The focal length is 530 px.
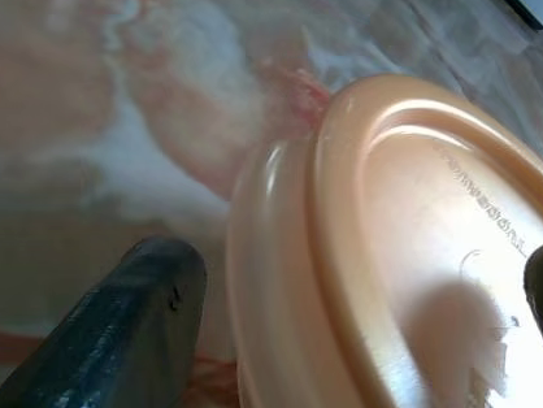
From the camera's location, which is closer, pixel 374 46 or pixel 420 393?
pixel 420 393

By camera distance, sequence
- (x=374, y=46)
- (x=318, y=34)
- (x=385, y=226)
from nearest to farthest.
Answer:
(x=385, y=226) < (x=318, y=34) < (x=374, y=46)

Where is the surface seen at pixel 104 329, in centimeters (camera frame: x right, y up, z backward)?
(-2.1, -1.6, -6.8)

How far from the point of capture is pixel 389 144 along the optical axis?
0.424 ft

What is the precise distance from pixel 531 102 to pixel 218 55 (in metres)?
0.353

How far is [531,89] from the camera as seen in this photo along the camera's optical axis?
47.5cm

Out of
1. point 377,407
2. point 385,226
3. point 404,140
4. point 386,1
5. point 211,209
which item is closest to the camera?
point 377,407

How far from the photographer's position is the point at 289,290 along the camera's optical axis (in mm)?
80

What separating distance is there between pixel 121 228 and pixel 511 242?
0.104 meters

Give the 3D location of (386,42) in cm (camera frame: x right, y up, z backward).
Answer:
(7.0, 9.8, -31.5)

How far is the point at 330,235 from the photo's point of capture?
0.266ft

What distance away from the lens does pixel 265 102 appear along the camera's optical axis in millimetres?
205

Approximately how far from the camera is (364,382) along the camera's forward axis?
6.9 centimetres

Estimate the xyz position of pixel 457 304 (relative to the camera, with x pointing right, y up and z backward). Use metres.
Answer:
(0.042, -0.023, -0.113)

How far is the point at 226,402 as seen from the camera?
123 mm

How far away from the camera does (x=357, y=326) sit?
0.072 metres

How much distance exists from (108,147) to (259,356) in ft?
0.294

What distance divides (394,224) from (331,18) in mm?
198

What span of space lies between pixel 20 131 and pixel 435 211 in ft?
0.343

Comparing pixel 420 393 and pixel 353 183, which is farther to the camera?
pixel 353 183

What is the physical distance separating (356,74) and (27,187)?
17.9 centimetres

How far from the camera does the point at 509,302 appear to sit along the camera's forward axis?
0.396 feet

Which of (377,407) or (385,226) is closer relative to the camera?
(377,407)
